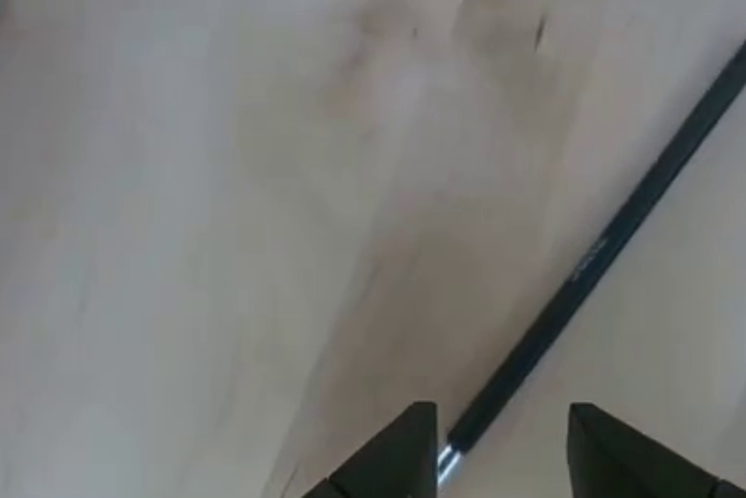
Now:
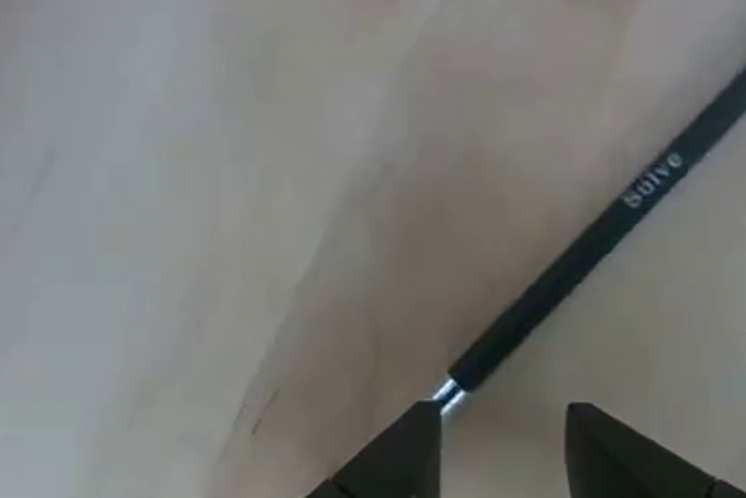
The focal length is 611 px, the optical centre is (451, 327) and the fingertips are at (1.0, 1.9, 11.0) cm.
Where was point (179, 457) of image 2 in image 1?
out of view
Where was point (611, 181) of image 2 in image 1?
[561, 265]
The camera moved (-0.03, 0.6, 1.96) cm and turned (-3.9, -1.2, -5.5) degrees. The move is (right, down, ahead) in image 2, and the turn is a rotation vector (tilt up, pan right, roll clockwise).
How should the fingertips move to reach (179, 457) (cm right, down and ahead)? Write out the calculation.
Same point in image 1: out of view, so can't triangulate
Depth by eye ~ 11.4 cm
Right of the camera = (x - centre x) * depth / focal length = (179 - 451) * 11.4 / 611 = -5.1 cm
Down from the camera = (y - centre y) * depth / focal length = (457 - 327) * 11.4 / 611 = 2.4 cm
From the fingertips = (right, down, depth) - fingertips = (-5.1, 2.4, 11.4) - (1.0, 1.9, 11.0) = (-6.1, 0.5, 0.4) cm
Is that point where the fingertips would close? no
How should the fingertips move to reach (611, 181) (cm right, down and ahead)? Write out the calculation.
Same point in image 1: (561, 265)
Lens distortion: small
Without the rotation = (561, 265) rotated by (3.9, 1.2, 5.5) degrees = (583, 234)
Disparity in y = 234 - 181 = 53 px
Pixels from centre = 234 - 327 = -93 px
Depth = (focal length * move down - pixels from centre * move ahead) / disparity = (611 * 0.6 - (-93) * 1.96) / 53 = (366.6 - (-182.28)) / 53 = 548.88 / 53 = 10.4 cm
Right of the camera = (x - centre x) * depth / focal length = (611 - 451) * 10.4 / 611 = 2.7 cm
Down from the camera = (y - centre y) * depth / focal length = (181 - 327) * 10.4 / 611 = -2.5 cm
From the fingertips = (right, down, depth) - fingertips = (2.7, -2.5, 10.4) - (1.0, 1.9, 11.0) = (1.7, -4.4, -0.6) cm
Is that point where the fingertips would close? no
